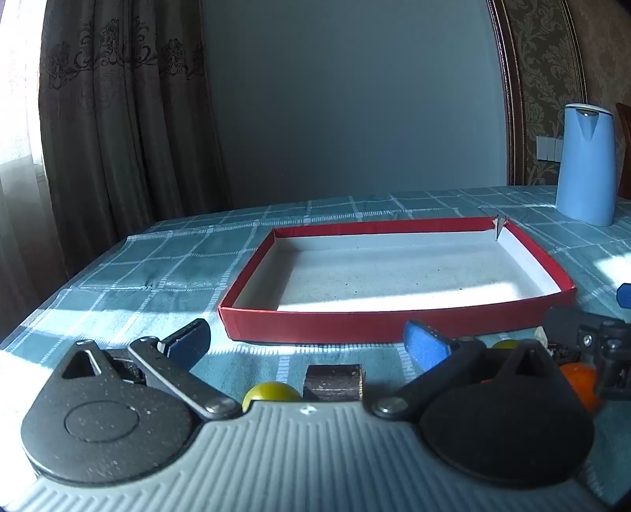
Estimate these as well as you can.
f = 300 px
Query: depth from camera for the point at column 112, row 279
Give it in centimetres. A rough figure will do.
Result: 38
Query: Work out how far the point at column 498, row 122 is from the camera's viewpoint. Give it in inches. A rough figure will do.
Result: 35
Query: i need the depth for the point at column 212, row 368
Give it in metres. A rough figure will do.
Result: 0.21
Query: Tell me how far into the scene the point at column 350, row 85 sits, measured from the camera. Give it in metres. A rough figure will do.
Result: 1.02
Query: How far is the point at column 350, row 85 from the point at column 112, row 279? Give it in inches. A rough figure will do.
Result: 42
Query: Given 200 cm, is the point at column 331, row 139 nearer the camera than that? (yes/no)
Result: yes
